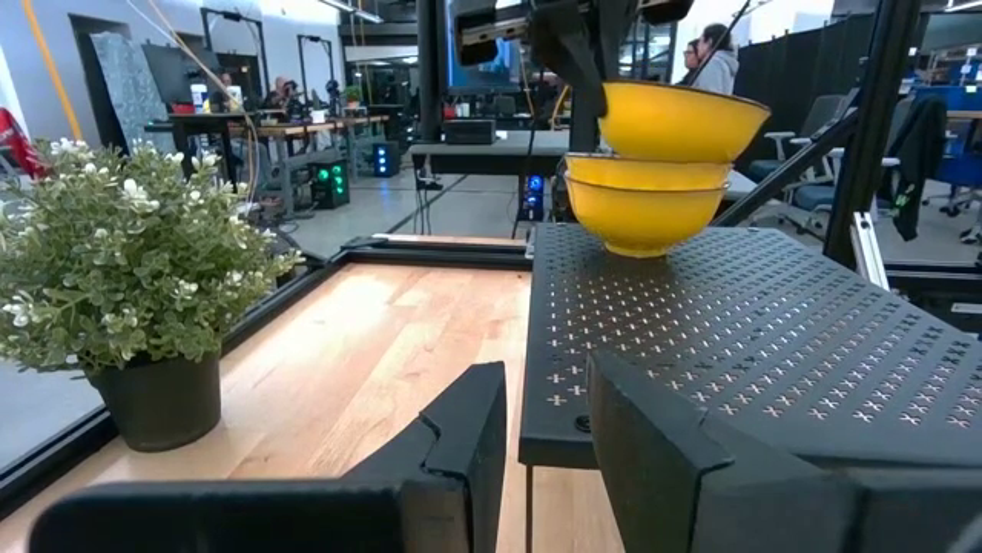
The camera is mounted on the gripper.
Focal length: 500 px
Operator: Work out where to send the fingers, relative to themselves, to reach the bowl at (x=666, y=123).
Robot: 0.101 m to the right; 0.042 m up; 0.243 m forward
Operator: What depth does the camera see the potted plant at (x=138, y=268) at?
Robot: 0.289 m
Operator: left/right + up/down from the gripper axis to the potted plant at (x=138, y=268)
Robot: 0.220 m to the left; 0.036 m down
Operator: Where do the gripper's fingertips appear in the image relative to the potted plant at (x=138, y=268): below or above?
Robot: below
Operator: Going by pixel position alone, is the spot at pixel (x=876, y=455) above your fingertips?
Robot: no
